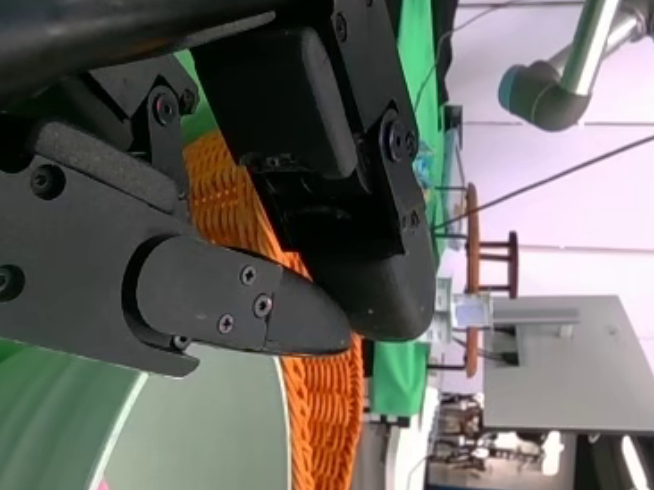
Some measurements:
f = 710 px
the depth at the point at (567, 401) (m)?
~1.435 meters.
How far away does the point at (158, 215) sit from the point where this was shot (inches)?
~4.0 inches.
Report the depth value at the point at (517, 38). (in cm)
~203.4 centimeters.
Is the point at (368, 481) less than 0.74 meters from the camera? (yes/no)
No.
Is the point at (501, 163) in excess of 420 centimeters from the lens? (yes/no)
No.
